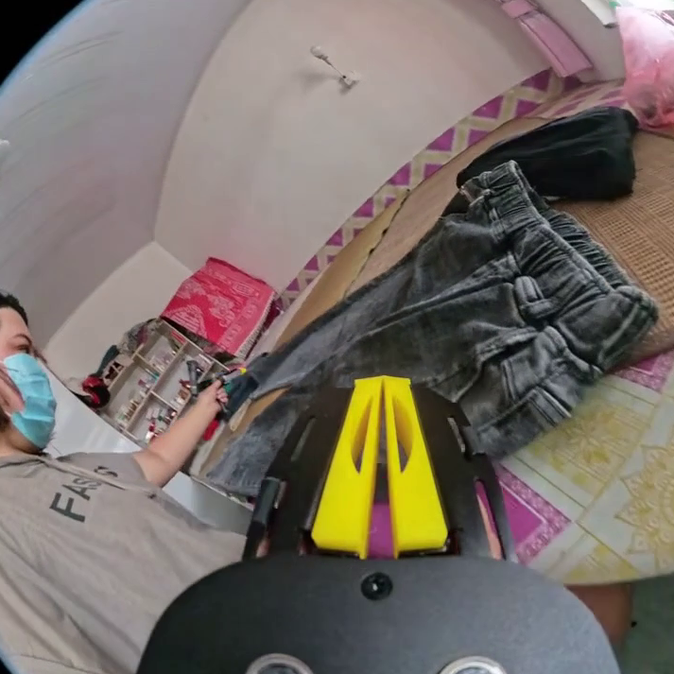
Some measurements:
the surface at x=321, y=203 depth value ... 2.53 metres
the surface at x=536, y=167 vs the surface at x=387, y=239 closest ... The surface at x=536, y=167
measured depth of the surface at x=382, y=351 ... 0.40 metres
